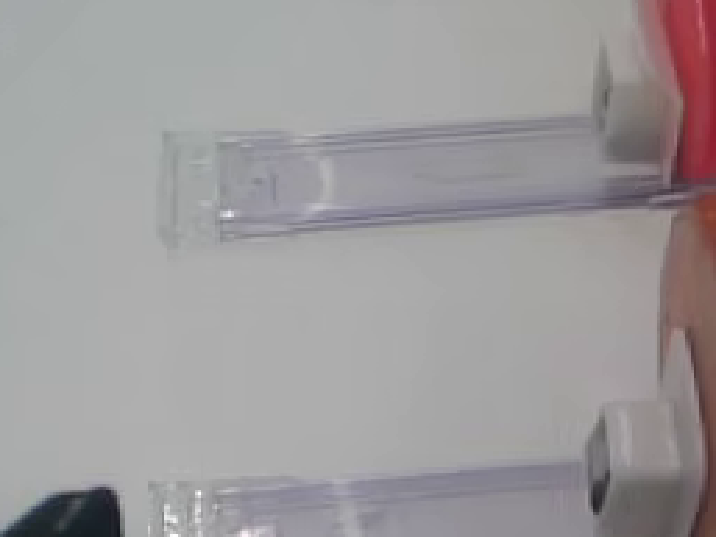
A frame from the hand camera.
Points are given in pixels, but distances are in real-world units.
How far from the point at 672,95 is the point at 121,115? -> 17.0 centimetres
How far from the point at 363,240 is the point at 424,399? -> 5.5 centimetres
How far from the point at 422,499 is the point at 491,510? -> 1.8 centimetres
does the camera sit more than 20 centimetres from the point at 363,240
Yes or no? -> yes
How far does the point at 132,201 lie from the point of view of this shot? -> 40.4 centimetres
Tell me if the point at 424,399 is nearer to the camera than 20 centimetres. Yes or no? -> no
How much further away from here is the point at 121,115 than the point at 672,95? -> 6.9 centimetres
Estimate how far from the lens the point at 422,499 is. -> 34.5 centimetres
